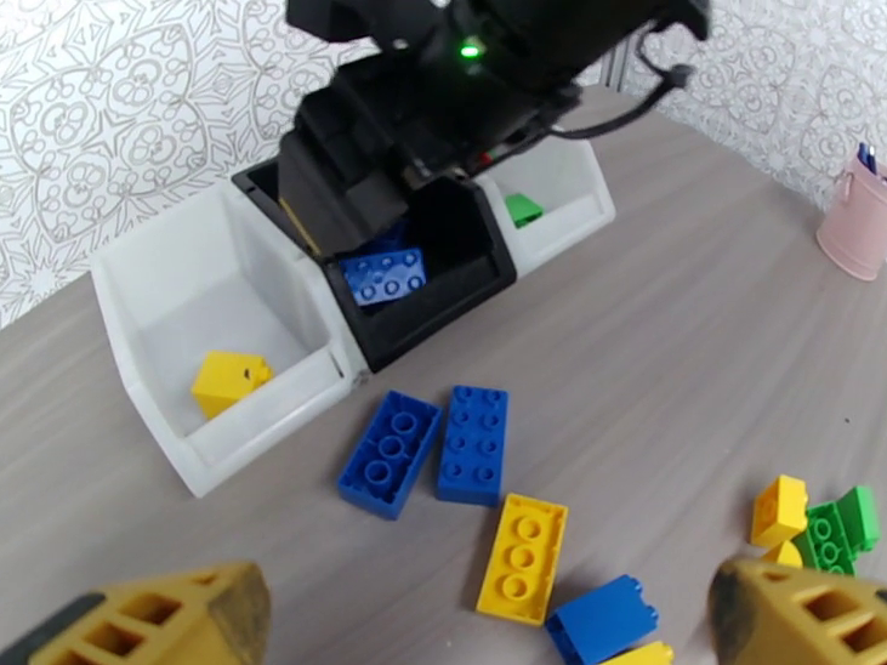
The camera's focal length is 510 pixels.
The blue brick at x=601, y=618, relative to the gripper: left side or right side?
Right
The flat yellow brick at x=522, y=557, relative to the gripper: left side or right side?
Right
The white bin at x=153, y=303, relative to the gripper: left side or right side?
Left
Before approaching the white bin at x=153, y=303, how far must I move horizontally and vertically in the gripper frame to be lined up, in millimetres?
239 mm to the left, 29 mm down
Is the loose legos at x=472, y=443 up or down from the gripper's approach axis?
Down
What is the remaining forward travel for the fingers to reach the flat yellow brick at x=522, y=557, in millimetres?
106 mm
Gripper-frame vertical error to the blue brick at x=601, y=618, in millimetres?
108 mm down
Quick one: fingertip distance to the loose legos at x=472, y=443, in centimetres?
17.5 cm
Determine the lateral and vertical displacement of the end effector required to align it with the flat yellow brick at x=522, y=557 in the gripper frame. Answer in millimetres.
22 mm to the right, 114 mm down
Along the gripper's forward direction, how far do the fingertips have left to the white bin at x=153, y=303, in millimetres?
242 mm
